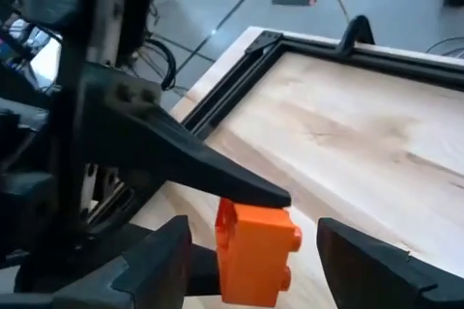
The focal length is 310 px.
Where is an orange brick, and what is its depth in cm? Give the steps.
Pixel: (257, 252)
Opposite edges: (245, 304), (262, 207)
Apparent size = √((262 - 245)² + (304 - 207)²) = 98 px
Actual size ≈ 3.6 cm
Distance = focal length × actual size / apparent size = 310 × 3.6 / 98 = 11.4 cm
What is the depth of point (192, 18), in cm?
332.9
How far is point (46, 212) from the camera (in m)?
0.120
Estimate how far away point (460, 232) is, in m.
0.290
